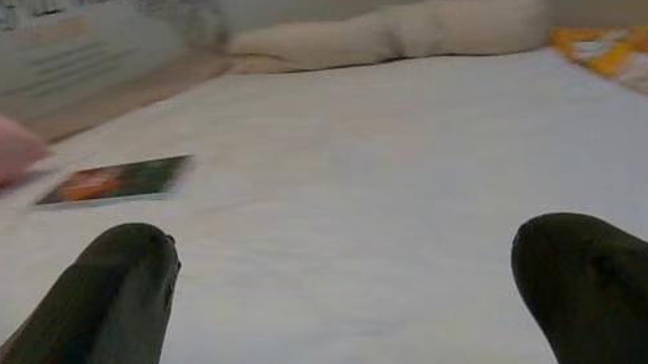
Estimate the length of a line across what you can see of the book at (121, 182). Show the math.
Real span ≈ 20.0 cm
Edge pixels: (49, 193), (179, 174)
Span in pixels = √((179 - 49)² + (193 - 174)²) = 131 px
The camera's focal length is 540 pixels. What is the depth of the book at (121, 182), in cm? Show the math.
Depth = focal length · real span / span in pixels = 540 · 20.0 / 131 = 82.4 cm
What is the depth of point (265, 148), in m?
0.840
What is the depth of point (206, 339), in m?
0.438
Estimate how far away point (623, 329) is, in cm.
7.2
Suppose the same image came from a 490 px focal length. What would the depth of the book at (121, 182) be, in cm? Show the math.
Depth = focal length · real span / span in pixels = 490 · 20.0 / 131 = 74.8 cm
